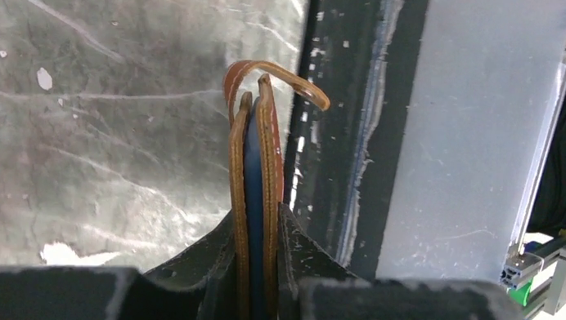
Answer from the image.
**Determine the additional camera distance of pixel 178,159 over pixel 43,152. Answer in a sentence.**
The difference in camera distance, pixel 178,159 minus pixel 43,152, is 0.039 m.

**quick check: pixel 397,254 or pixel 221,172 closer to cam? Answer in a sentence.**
Comparing how far pixel 397,254 and pixel 221,172 are from the camera, the nearer is pixel 221,172.

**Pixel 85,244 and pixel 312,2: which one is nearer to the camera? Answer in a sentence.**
When pixel 85,244 and pixel 312,2 are compared by distance to the camera, the closer is pixel 85,244.

